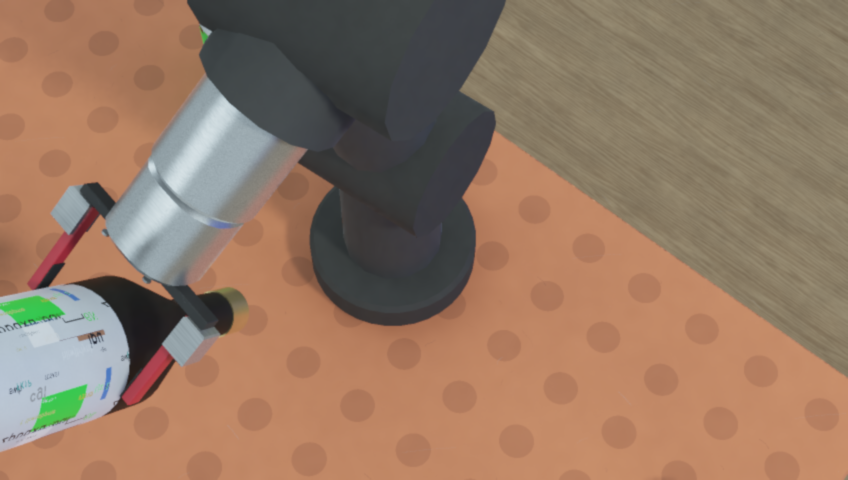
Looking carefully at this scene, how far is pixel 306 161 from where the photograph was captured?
3.313 ft

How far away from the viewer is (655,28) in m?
2.36

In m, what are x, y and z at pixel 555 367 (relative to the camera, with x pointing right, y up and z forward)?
(0.108, -0.105, 1.147)

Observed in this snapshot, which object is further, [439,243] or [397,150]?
[439,243]

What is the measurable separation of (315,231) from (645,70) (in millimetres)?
1275

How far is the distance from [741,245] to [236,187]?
160.3cm

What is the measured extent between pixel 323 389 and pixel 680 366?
0.29 metres

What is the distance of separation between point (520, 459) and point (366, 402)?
13.2 centimetres

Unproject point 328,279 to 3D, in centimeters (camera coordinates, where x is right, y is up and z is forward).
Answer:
(-7.8, -3.2, 114.4)

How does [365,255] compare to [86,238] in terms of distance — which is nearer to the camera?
[365,255]

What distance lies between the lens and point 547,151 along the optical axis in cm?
224.8

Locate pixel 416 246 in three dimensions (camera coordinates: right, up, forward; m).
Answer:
(-0.006, -0.005, 1.104)

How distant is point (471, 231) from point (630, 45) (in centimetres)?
125.9

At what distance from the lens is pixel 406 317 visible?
3.757 ft

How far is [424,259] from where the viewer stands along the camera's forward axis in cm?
113.4

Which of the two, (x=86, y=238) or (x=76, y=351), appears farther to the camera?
(x=86, y=238)

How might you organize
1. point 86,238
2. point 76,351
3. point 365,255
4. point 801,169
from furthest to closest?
point 801,169
point 86,238
point 365,255
point 76,351

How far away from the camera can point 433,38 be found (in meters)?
0.62

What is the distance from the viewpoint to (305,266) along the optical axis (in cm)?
118.7

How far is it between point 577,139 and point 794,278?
40.6cm

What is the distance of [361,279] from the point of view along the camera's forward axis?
1.14 metres

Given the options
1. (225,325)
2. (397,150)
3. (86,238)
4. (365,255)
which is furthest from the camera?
(86,238)

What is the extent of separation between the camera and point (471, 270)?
1175mm
